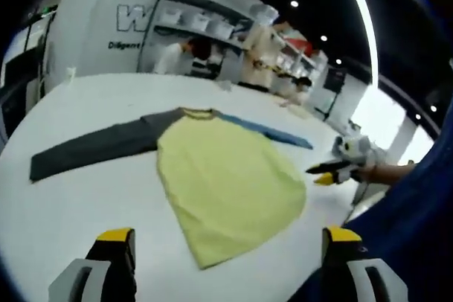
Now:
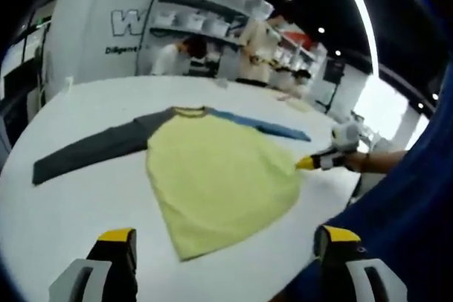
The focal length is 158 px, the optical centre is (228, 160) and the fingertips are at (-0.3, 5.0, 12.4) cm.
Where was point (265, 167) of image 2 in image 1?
[274, 174]
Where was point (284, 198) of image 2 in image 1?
[293, 207]
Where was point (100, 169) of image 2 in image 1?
[107, 168]
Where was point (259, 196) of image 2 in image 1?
[268, 203]
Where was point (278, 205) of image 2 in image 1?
[287, 213]
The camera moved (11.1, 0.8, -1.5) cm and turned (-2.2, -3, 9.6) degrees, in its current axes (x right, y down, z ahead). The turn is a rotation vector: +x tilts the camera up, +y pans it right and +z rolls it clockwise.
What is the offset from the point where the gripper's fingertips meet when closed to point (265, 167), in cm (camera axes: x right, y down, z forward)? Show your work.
Same point in image 1: (274, 174)
Lens distortion: too large to triangulate
Estimated depth ~ 37.2 cm
Right of the camera ~ 9.0 cm
Down from the camera ~ 1.7 cm
From the fingertips = (right, down, depth) - fingertips = (9.0, 1.7, 37.2) - (-0.3, 5.0, 12.4) = (9.3, -3.3, 24.8) cm
Would closing now pinch that exact spot? no
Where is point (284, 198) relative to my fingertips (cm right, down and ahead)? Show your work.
Same point in image 1: (293, 207)
Lens distortion: too large to triangulate
Estimated depth ~ 30.5 cm
Right of the camera ~ 11.6 cm
Down from the camera ~ 7.9 cm
From the fingertips = (right, down, depth) - fingertips = (11.6, 7.9, 30.5) - (-0.3, 5.0, 12.4) = (11.9, 2.9, 18.1) cm
Would closing now pinch that exact spot? no
